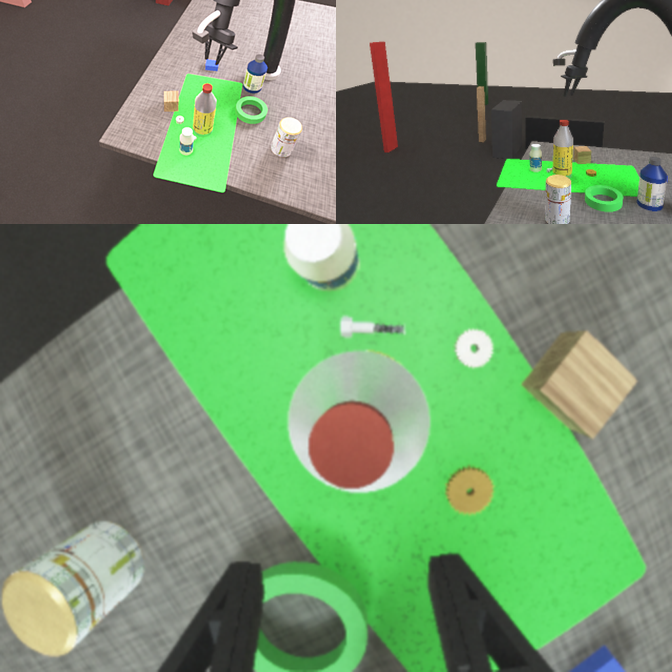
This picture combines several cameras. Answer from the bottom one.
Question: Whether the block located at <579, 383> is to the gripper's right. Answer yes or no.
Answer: yes

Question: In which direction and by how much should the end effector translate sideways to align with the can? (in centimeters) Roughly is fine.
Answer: left by 18

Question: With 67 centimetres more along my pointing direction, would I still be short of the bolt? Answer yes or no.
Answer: no

